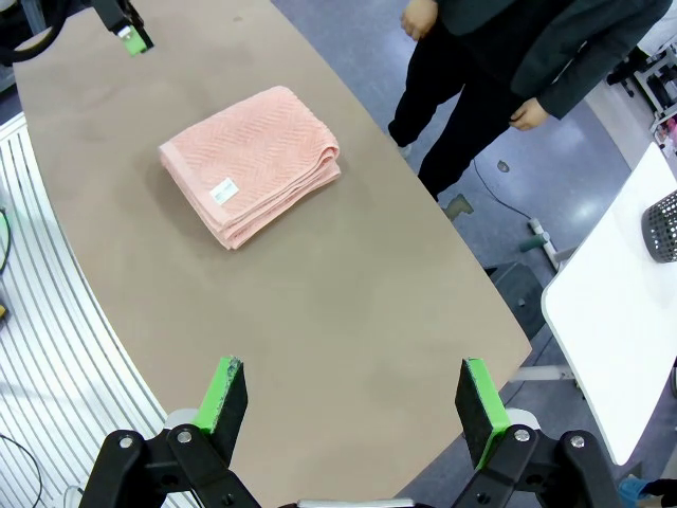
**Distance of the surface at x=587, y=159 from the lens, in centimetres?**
Close to 231.5 cm.

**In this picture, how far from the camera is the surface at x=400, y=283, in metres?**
It's 0.652 m away.

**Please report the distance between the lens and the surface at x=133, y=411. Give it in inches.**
Roughly 23.7 in from the viewpoint.

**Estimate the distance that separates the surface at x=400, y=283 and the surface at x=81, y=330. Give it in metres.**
Roughly 0.607 m in a straight line.

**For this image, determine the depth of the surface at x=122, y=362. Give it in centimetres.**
62.1 cm or so.

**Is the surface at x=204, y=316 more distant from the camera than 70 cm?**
No

